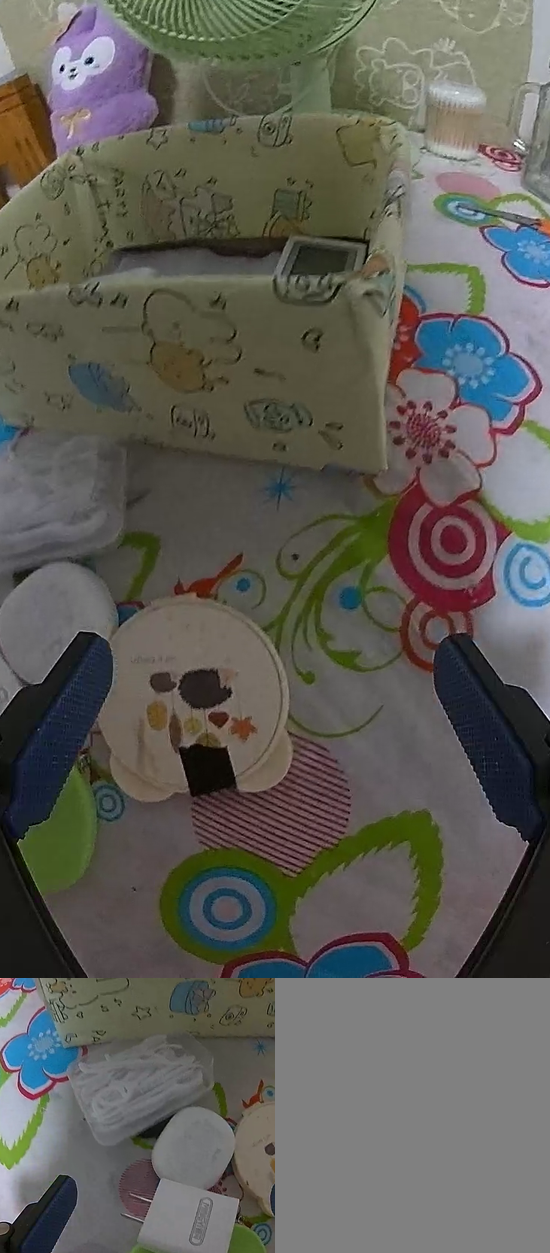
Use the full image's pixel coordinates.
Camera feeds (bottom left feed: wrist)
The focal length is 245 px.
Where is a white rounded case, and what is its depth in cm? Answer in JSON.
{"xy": [193, 1150], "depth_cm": 14.2}
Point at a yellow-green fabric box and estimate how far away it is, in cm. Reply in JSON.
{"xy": [182, 991], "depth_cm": 14.2}
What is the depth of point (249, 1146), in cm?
15.6
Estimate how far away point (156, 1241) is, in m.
0.11
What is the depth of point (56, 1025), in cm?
15.5
